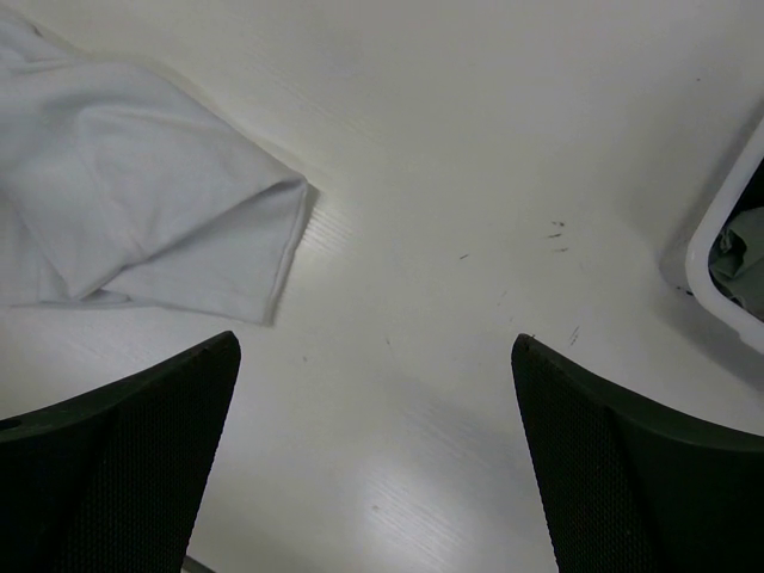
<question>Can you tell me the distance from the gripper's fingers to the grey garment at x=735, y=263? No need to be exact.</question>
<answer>31 centimeters</answer>
